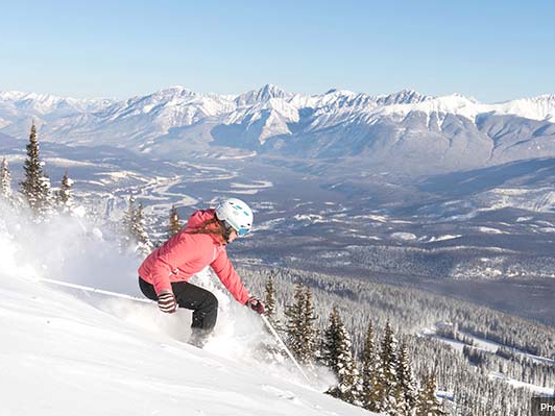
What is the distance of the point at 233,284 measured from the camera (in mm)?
10303

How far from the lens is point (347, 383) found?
26.9 m

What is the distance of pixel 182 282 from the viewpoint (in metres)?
9.68

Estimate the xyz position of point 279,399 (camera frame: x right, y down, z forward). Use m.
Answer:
(0.02, 2.47, 7.44)

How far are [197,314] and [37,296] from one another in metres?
2.60

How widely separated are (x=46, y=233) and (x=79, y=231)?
4.28ft

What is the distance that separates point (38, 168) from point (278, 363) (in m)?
30.3

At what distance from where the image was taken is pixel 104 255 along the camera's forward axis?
16223mm

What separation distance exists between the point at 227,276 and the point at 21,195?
3265 cm

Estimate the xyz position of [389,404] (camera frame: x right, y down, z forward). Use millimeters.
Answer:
(5331, 9331, 27150)

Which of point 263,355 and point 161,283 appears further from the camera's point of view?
point 263,355

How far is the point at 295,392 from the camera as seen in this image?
865 centimetres

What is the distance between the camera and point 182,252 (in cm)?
916

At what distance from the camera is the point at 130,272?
14.9m

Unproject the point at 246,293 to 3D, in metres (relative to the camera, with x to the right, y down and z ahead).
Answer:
(-0.56, 1.56, 10.59)

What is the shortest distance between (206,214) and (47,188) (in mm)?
31514

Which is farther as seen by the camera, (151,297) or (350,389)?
(350,389)

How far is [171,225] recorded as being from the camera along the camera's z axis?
37.5 meters

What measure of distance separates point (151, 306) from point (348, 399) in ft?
54.5

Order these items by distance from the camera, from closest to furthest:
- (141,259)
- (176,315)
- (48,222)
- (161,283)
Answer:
1. (161,283)
2. (176,315)
3. (141,259)
4. (48,222)

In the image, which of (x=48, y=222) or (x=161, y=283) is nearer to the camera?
(x=161, y=283)

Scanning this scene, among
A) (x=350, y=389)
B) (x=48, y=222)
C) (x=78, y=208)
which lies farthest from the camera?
(x=78, y=208)

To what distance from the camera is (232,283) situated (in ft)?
33.8
